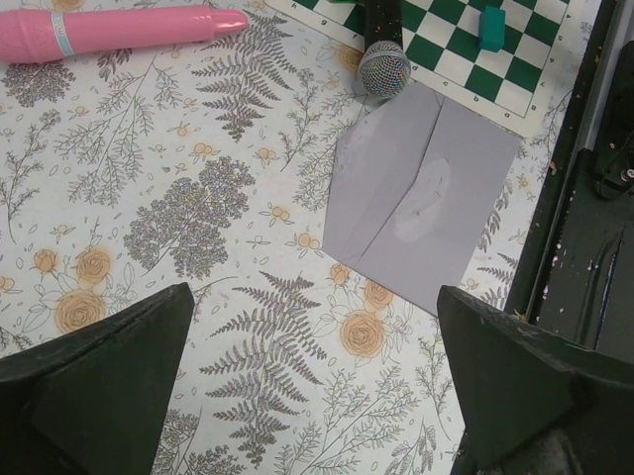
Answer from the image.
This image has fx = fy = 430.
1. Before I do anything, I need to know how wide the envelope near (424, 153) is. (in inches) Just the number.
6
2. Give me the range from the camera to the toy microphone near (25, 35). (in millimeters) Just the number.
370
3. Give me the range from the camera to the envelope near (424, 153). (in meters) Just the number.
0.43
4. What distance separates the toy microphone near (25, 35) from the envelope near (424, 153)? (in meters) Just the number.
0.38
